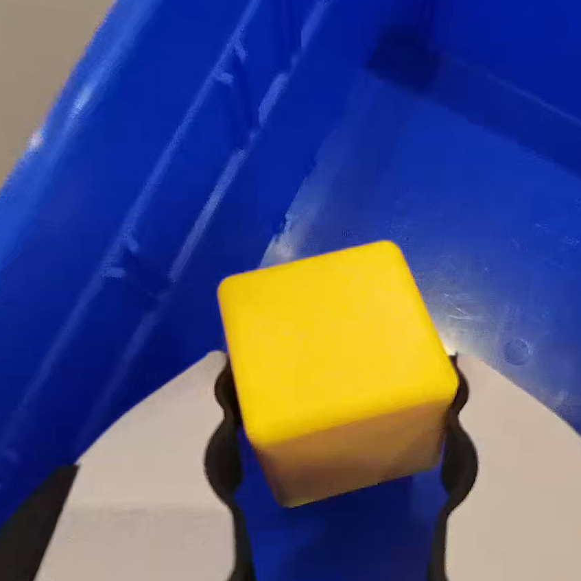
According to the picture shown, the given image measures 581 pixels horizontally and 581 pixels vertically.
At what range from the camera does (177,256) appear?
0.462 feet

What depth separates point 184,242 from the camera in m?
0.142

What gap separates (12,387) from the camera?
104mm

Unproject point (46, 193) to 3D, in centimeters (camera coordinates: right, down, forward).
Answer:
(-3.7, -1.3, 9.6)

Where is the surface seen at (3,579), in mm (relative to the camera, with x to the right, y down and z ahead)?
(-37, 38, 70)

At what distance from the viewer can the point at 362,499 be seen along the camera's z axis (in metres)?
0.169

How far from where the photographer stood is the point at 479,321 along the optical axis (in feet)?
0.608

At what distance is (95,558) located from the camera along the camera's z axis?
0.072 m

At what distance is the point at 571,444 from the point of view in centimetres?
8.9

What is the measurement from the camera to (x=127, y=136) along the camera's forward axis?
109 mm

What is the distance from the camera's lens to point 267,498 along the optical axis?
17.1 centimetres

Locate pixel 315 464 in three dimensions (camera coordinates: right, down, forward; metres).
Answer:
(0.006, 0.038, 0.113)
